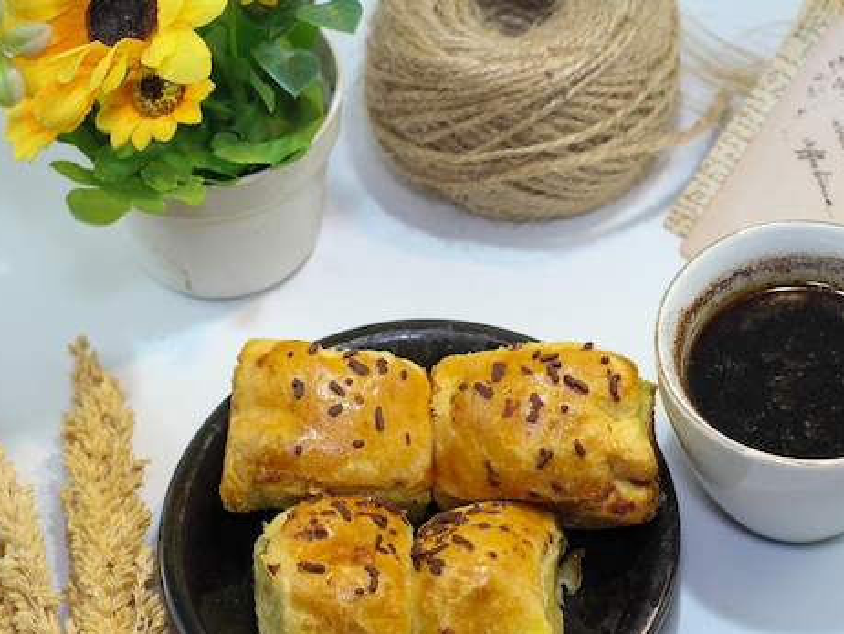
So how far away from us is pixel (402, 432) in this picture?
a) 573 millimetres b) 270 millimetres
a
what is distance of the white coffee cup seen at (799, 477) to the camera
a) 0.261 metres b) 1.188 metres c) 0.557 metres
c
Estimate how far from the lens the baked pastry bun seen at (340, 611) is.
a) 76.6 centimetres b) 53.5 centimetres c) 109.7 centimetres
b
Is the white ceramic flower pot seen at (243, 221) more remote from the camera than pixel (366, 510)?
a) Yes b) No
a
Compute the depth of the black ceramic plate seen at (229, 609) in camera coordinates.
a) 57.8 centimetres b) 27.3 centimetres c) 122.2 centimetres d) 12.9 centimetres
a
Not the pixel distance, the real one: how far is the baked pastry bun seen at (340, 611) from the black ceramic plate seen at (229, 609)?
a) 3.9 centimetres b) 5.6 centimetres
b
